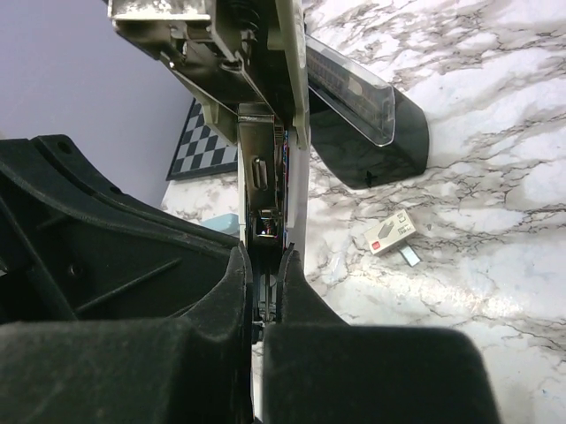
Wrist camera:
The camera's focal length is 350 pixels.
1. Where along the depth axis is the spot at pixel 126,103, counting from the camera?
74.3 cm.
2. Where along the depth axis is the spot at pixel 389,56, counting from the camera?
49.9 cm.
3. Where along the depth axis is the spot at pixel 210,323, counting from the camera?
7.5 cm.
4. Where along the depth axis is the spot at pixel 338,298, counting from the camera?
41.3 cm.
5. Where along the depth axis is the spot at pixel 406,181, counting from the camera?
40.9 cm.
